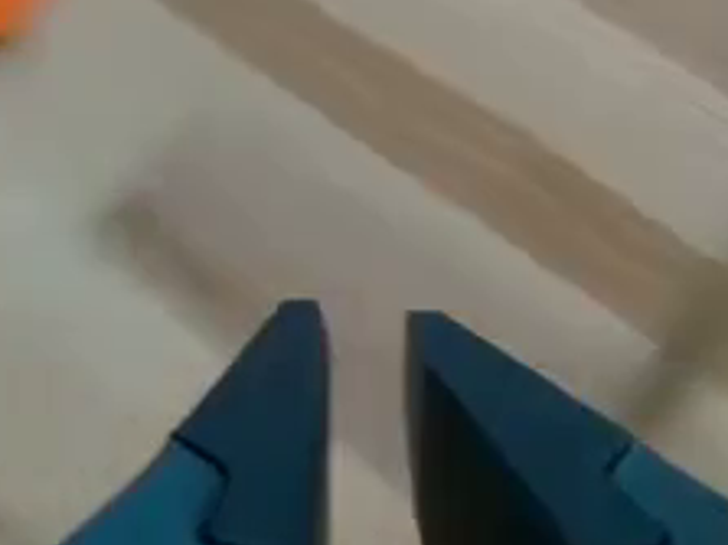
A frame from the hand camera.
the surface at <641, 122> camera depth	188 mm
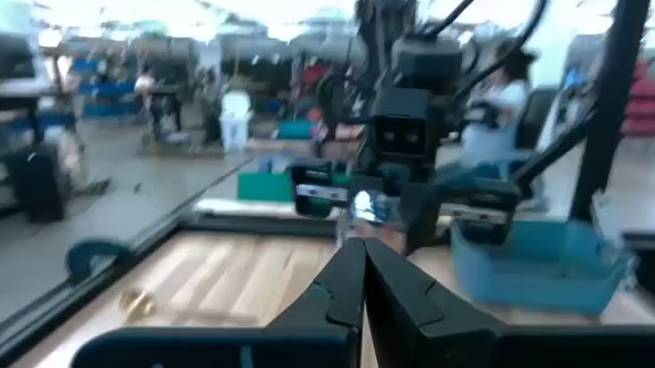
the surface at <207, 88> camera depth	5194 mm
